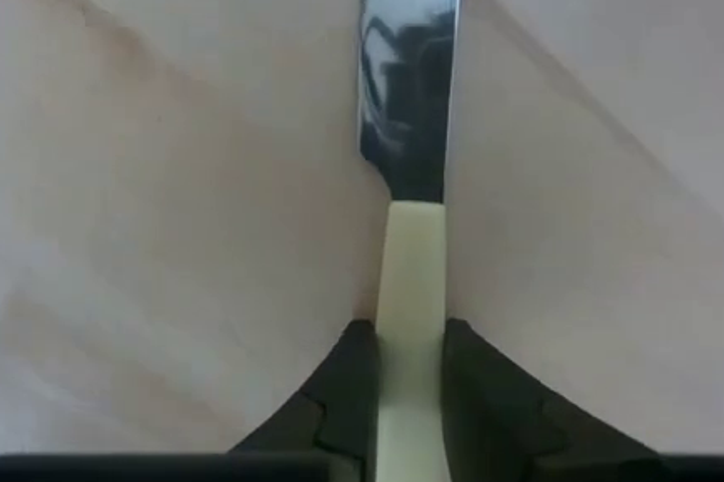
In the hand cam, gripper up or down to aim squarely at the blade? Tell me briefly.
Should be up.
